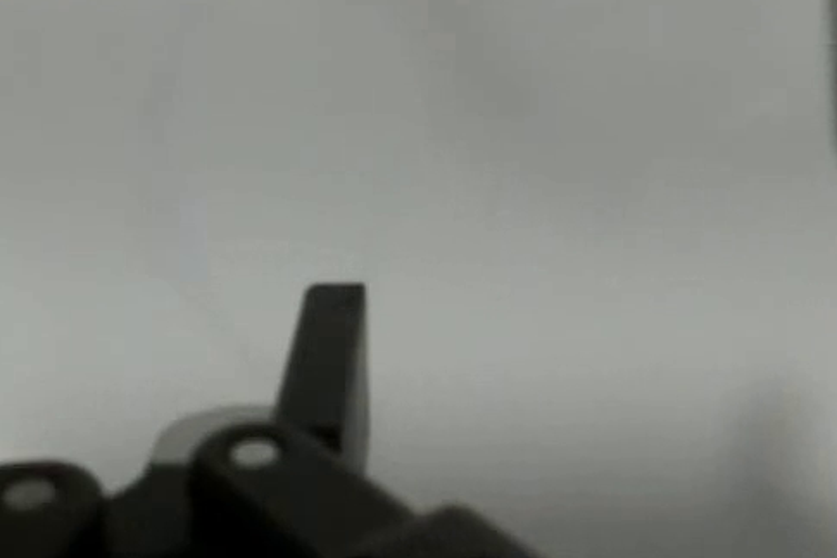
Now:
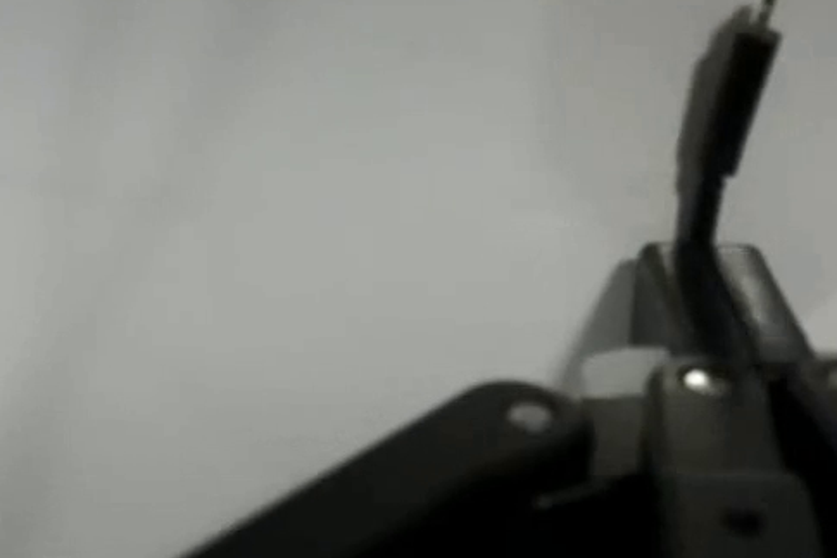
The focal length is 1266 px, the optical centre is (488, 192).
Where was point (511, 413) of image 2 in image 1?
on the gripper
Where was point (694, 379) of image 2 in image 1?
on the gripper
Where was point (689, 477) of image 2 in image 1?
on the gripper
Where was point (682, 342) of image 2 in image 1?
on the gripper
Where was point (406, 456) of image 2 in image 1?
on the gripper
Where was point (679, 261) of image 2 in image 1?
on the gripper
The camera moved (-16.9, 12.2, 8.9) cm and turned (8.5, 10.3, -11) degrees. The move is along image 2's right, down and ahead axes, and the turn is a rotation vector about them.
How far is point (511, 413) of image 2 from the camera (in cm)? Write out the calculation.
Same point in image 1: it moves with the camera, so can't triangulate
Depth by eye ~ 11.9 cm
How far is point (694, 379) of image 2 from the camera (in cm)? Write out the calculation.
Same point in image 1: it moves with the camera, so can't triangulate
Depth by eye ~ 12.7 cm
